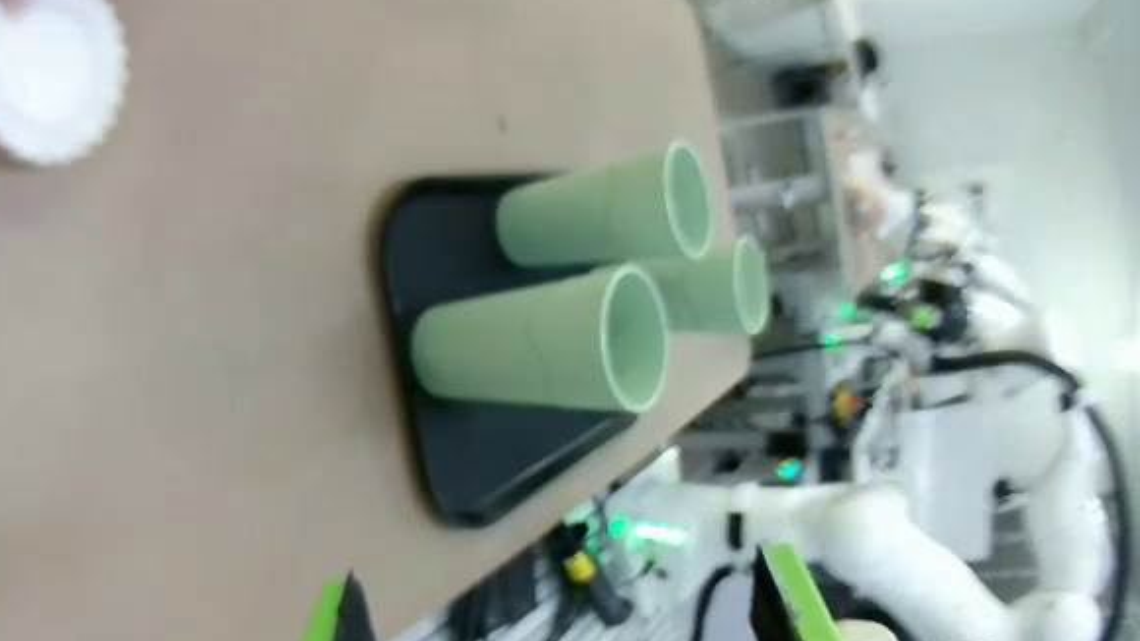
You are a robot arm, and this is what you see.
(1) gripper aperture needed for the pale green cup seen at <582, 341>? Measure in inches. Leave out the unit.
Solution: 2.8
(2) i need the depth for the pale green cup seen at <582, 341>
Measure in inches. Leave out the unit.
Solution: 15.9
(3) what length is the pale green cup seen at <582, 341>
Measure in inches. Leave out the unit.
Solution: 6.7
